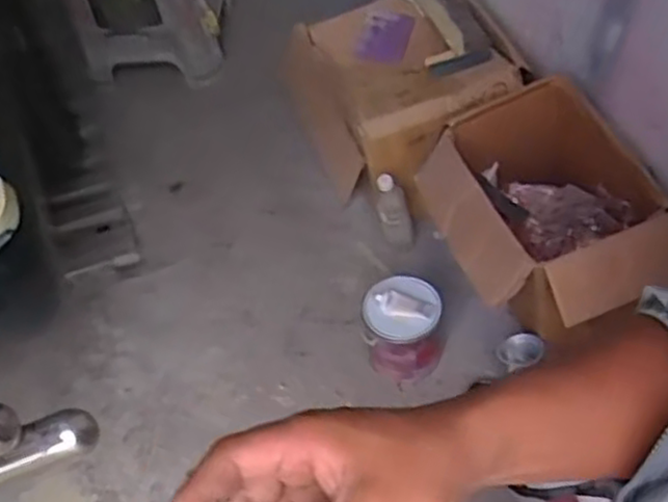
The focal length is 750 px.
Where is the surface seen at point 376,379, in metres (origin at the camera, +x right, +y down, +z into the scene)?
(0.090, 0.269, 1.538)

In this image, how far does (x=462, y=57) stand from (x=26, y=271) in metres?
1.078

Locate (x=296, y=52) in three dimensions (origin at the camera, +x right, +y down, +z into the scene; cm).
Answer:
(-8.5, -47.7, 189.4)

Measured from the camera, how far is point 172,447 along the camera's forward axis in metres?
1.478

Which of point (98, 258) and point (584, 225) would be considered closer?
point (584, 225)

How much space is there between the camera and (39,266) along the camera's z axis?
1.110 metres

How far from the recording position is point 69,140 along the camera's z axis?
2.222m

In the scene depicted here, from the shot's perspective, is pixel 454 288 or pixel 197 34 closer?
pixel 454 288

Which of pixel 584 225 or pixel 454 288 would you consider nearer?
pixel 584 225

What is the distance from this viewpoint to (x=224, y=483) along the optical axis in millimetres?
318

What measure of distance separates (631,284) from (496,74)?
652 millimetres

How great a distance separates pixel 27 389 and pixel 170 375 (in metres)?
0.282

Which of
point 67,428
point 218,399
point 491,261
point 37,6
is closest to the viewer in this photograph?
point 67,428

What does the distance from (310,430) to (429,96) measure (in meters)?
1.409

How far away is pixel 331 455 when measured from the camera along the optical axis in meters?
0.320

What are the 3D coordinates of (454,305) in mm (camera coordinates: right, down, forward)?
(253, 113, 1542)

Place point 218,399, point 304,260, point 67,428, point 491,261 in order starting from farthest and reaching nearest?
1. point 304,260
2. point 218,399
3. point 491,261
4. point 67,428

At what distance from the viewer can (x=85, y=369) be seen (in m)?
1.695

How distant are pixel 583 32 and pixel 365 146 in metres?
0.530

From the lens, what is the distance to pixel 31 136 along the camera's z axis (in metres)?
2.101

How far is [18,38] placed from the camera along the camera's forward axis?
2037mm

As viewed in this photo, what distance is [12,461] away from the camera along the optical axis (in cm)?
106.6

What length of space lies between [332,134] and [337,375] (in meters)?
0.588
